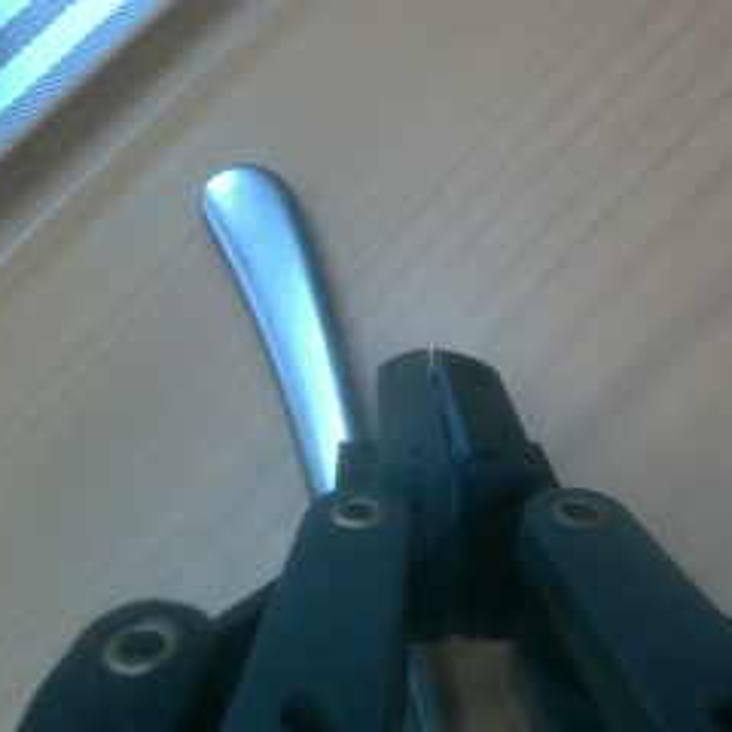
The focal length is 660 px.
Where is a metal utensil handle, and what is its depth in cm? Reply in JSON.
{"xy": [272, 288], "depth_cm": 12.6}
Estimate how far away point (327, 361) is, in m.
0.121
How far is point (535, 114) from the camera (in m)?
0.138
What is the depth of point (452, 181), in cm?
13.4
